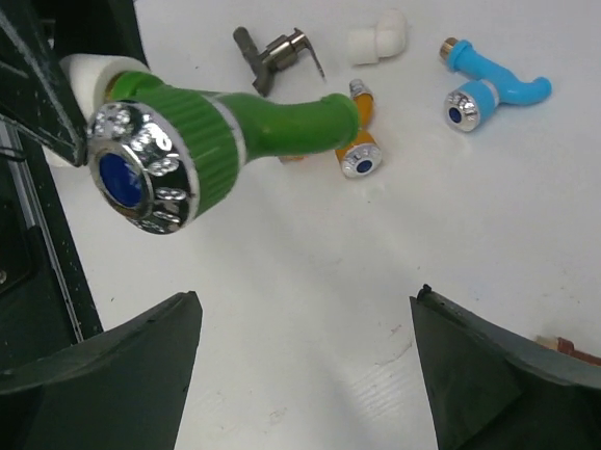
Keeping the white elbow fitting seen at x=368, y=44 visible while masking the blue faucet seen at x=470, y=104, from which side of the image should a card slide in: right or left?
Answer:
Right
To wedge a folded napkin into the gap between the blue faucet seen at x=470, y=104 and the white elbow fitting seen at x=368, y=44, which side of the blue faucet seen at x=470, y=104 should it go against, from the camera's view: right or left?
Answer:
Left
